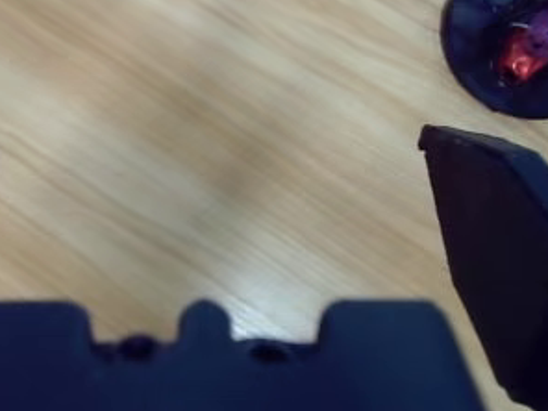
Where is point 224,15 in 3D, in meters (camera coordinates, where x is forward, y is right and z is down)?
(0.352, -0.032, -0.124)

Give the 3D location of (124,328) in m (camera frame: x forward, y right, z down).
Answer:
(0.317, -0.087, 0.072)

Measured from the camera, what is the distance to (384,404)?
5.0 centimetres

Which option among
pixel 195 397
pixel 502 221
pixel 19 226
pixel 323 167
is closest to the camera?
pixel 195 397

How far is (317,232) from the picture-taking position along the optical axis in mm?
343

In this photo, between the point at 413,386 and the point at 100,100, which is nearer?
the point at 413,386

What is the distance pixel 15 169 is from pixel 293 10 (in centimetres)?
20.5

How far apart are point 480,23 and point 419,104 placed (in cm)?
6.6

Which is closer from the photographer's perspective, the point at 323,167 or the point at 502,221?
the point at 502,221

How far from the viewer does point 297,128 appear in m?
0.350

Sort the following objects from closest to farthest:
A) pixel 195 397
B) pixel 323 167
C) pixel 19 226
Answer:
pixel 195 397, pixel 19 226, pixel 323 167

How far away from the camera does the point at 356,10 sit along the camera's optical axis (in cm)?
36.6

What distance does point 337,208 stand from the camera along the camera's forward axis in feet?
1.138

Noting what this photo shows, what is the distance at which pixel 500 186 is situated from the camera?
0.095 meters

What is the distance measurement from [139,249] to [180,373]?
283 millimetres

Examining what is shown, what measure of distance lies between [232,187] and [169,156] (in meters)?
0.044

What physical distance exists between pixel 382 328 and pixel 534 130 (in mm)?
358

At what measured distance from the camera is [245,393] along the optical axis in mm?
49

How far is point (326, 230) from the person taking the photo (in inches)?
13.53

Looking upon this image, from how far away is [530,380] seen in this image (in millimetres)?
90

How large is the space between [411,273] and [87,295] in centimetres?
19.4

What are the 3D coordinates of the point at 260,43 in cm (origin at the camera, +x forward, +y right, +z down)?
(35.3, -0.9, -10.5)

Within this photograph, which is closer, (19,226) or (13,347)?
(13,347)
